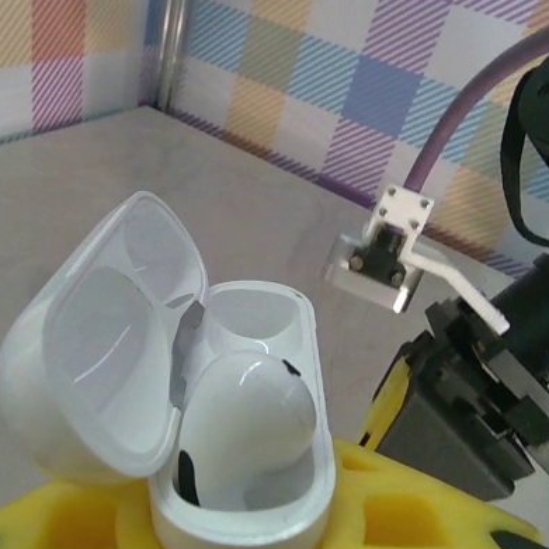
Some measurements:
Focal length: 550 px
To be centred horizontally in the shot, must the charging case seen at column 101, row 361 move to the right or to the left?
right
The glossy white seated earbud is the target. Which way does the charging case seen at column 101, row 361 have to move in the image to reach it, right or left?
right
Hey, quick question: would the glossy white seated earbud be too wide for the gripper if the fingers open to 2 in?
no
